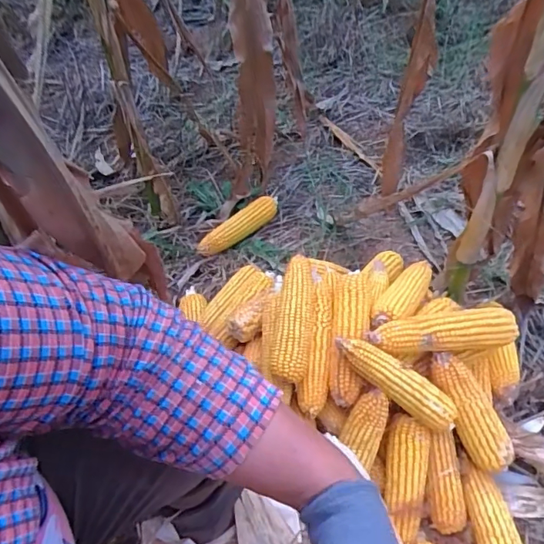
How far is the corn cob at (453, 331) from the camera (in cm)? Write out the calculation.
Edge pixels: (371, 342), (517, 323)
Physical size ≈ 22.3 cm
Size in the image = √((517 - 371)² + (342 - 323)²) = 147 px
Focal length ≈ 490 px
Depth = focal length · physical size / size in the image = 490 · 22.3 / 147 = 74.3 cm
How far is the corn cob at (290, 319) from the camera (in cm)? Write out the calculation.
Edge pixels: (303, 256), (286, 381)
Physical size ≈ 19.6 cm
Size in the image = √((303 - 286)² + (381 - 256)²) = 126 px
Depth = focal length · physical size / size in the image = 490 · 19.6 / 126 = 76.2 cm
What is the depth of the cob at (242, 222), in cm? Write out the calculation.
Edge pixels: (199, 253), (277, 198)
Physical size ≈ 22.0 cm
Size in the image = √((277 - 199)² + (253 - 198)²) = 95 px
Depth = focal length · physical size / size in the image = 490 · 22.0 / 95 = 113.5 cm
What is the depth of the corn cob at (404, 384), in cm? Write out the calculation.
Edge pixels: (340, 337), (454, 426)
Physical size ≈ 20.9 cm
Size in the image = √((454 - 340)² + (426 - 337)²) = 145 px
Depth = focal length · physical size / size in the image = 490 · 20.9 / 145 = 70.6 cm
